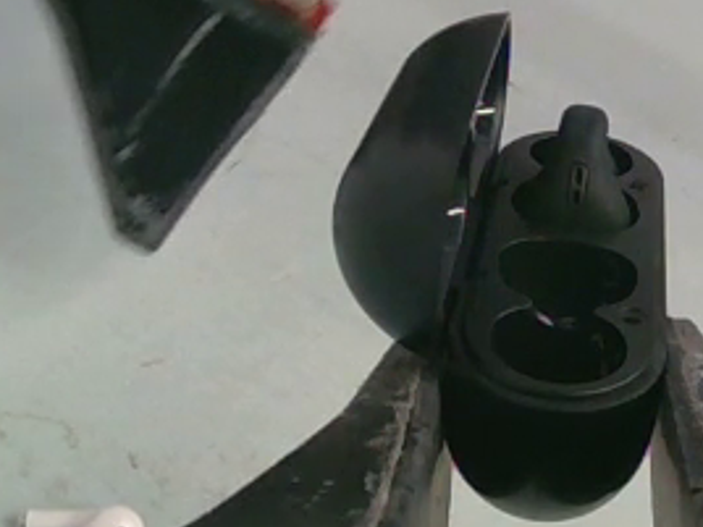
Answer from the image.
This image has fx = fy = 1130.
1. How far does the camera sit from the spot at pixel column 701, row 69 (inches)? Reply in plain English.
Along the camera's viewing axis, the spot at pixel column 701, row 69 is 22.4 in out.
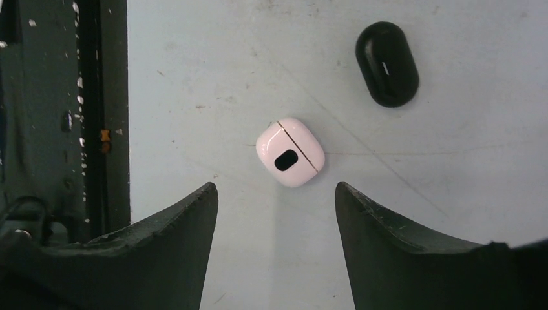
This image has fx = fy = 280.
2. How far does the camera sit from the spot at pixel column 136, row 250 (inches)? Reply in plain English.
Along the camera's viewing axis, the spot at pixel column 136, row 250 is 2.7 in out.
